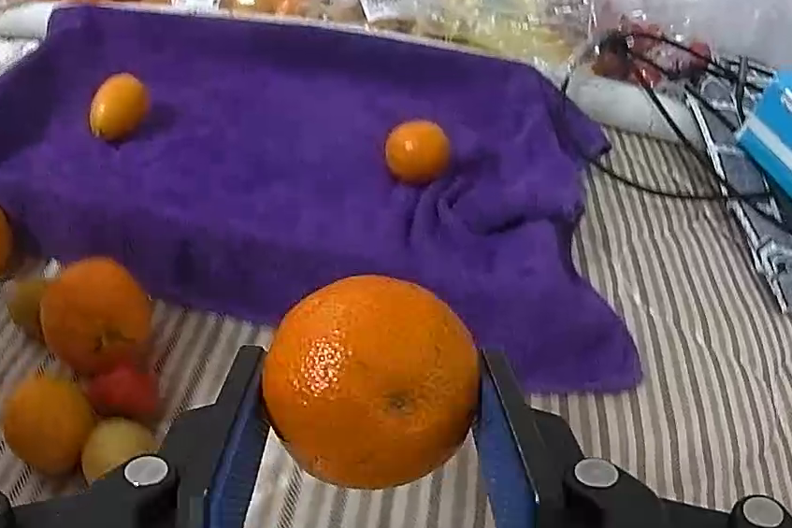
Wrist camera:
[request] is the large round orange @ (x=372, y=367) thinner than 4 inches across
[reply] yes
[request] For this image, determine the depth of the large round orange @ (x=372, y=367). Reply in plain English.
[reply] The large round orange @ (x=372, y=367) is at a depth of 4 inches.
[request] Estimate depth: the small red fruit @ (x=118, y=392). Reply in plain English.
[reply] The camera is separated from the small red fruit @ (x=118, y=392) by 7 inches.
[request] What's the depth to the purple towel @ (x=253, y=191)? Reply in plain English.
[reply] The camera's distance to the purple towel @ (x=253, y=191) comes out to 11 inches.
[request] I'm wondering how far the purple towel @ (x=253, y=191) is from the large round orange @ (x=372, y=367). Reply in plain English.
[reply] Measured in 3D, the distance from the large round orange @ (x=372, y=367) to the purple towel @ (x=253, y=191) is 8 inches.
